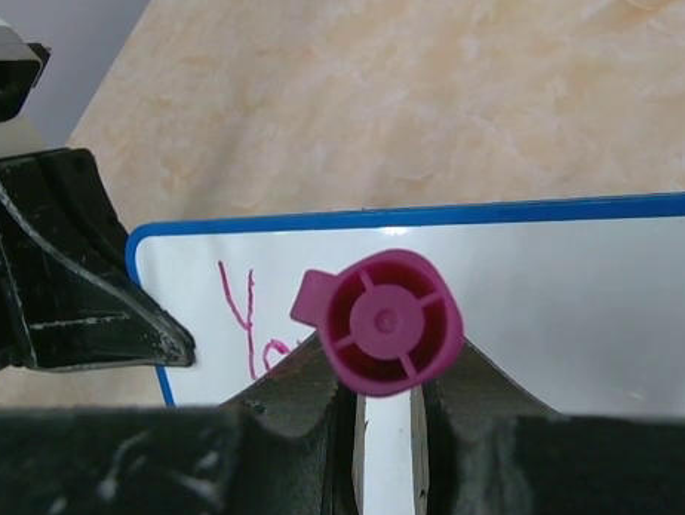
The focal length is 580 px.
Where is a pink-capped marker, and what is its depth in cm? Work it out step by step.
Location: (384, 316)
Opposite edges: (361, 260), (395, 392)
Size in the image = √((395 − 361)² + (392 − 260)²) = 136 px
True size ≈ 1.8 cm
Depth = focal length × true size / size in the image = 580 × 1.8 / 136 = 7.7 cm
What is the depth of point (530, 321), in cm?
19.1
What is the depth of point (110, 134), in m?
0.597
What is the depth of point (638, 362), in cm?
17.7
